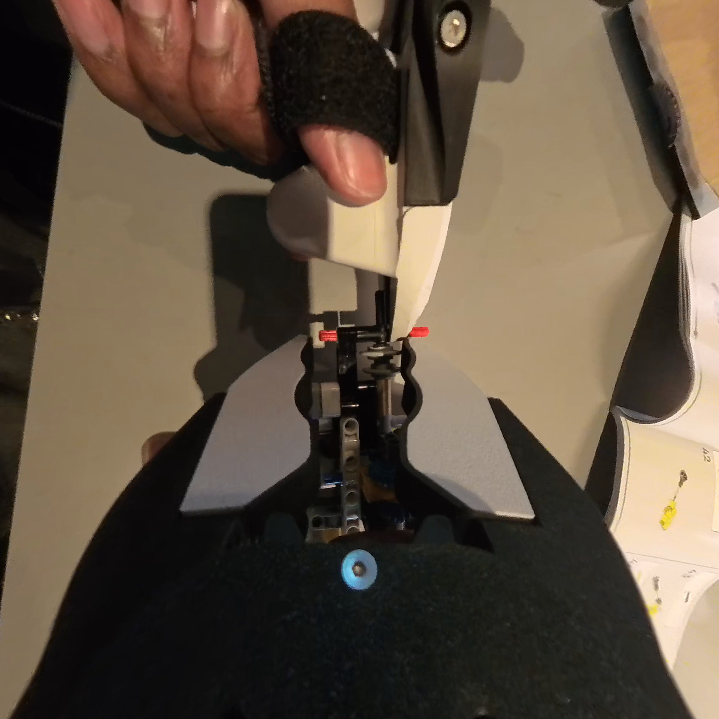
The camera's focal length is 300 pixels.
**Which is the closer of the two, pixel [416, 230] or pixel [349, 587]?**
Looks like pixel [349, 587].

